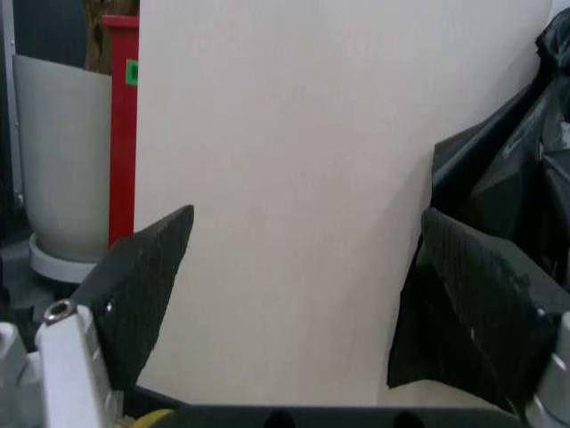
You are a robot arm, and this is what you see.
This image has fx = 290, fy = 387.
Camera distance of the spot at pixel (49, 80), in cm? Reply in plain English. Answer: Looking through the camera, the spot at pixel (49, 80) is about 70 centimetres away.
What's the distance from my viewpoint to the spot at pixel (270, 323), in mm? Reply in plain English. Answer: The depth of the spot at pixel (270, 323) is 505 millimetres.
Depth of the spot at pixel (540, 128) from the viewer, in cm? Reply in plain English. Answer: Along the camera's viewing axis, the spot at pixel (540, 128) is 35 centimetres out.
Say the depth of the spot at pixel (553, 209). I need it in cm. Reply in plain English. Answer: From the viewpoint of this photo, the spot at pixel (553, 209) is 35 centimetres away.
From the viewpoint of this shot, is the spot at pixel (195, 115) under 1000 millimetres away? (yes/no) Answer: Yes
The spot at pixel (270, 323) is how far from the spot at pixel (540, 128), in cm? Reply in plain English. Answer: The segment joining the spot at pixel (540, 128) and the spot at pixel (270, 323) has a length of 43 centimetres.
